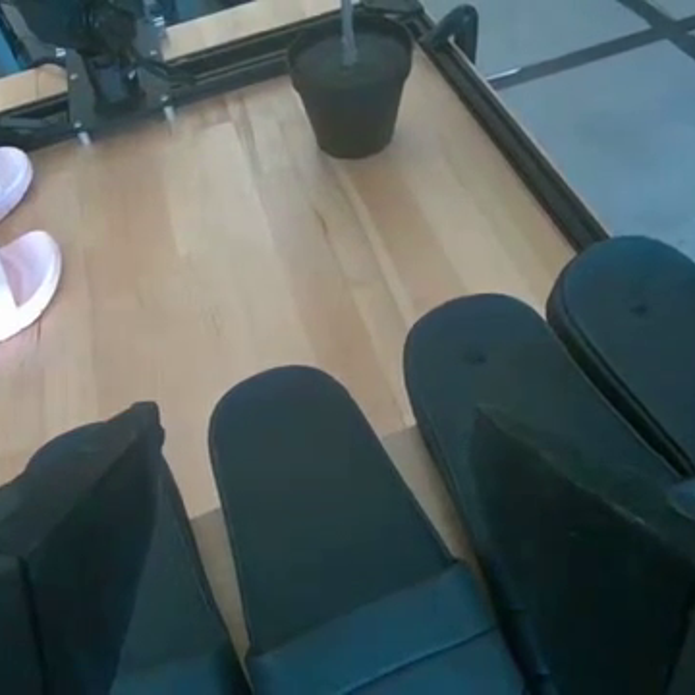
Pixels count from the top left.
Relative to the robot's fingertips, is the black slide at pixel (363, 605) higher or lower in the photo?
lower

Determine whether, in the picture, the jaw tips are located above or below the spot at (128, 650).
above

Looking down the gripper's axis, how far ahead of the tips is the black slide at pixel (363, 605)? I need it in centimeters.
~7.0 cm

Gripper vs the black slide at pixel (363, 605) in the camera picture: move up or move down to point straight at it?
down

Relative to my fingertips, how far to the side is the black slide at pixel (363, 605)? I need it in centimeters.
right by 2.5 cm

